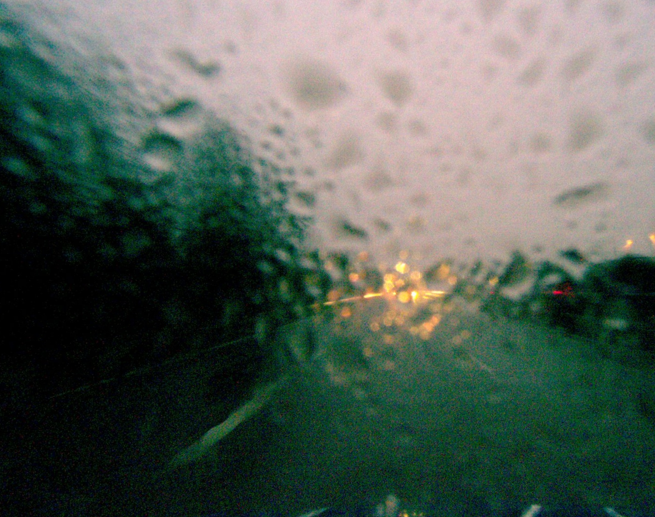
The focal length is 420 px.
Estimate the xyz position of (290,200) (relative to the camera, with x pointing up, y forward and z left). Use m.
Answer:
(4.53, 34.83, 2.73)

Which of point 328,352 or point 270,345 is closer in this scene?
point 328,352

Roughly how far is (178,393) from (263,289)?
27755mm

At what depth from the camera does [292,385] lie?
7780 mm

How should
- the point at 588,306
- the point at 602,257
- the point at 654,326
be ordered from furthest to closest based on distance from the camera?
the point at 602,257
the point at 588,306
the point at 654,326

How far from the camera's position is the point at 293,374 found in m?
8.85

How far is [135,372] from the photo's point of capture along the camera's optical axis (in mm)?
10644

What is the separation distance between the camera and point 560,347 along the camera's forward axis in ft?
32.6

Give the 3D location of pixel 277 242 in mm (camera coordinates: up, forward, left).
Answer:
(1222, 36273, 3920)

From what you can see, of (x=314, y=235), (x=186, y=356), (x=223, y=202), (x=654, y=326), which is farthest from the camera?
(x=314, y=235)

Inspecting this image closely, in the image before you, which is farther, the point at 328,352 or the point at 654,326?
the point at 328,352

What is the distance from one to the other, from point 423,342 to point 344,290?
62.8 meters

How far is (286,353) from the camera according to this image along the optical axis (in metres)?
12.2

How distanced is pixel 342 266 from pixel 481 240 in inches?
2841

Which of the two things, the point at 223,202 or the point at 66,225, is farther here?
the point at 223,202

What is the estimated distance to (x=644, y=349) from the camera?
343 inches

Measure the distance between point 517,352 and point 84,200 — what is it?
12.9 metres

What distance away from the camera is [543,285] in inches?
2135

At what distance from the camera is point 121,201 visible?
58.4 ft

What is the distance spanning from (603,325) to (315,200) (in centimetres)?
2702

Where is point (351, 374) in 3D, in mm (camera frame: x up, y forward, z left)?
(-2323, 8297, -504)

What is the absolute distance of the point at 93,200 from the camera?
13776 mm

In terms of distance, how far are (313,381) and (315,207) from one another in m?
29.8
